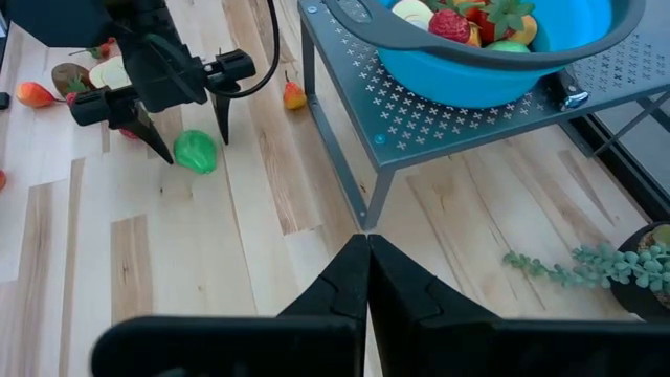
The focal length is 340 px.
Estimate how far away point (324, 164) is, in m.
0.41
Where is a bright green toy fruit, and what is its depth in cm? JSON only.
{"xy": [194, 145], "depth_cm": 39.4}
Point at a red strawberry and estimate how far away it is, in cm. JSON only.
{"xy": [450, 25], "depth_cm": 25.2}
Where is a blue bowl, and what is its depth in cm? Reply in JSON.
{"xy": [459, 74], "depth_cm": 22.2}
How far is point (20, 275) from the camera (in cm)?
33.8
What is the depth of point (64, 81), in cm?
43.3
